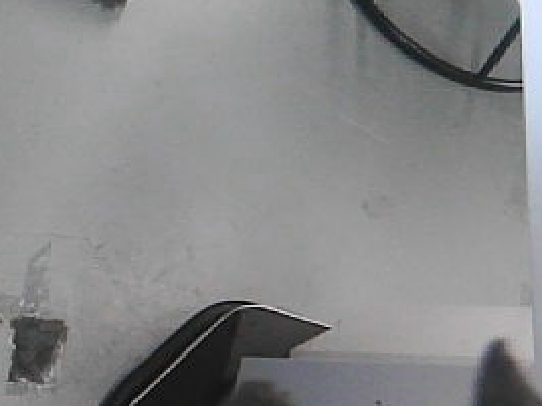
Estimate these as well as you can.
farther of the point at (x=233, y=31) and the point at (x=19, y=241):
the point at (x=233, y=31)
distance the point at (x=276, y=59) to the point at (x=233, y=31):
60 mm
the point at (x=308, y=128) range from camera:
1207 mm
the point at (x=276, y=59) distance from viewpoint:
1223 mm
the point at (x=227, y=154) distance to camera:
1160 mm
the point at (x=334, y=295) observed depth:
1145 mm
the point at (x=403, y=257) depth value:
1193 mm
Euclidean the point at (x=19, y=241)–the point at (x=334, y=295):
347 mm
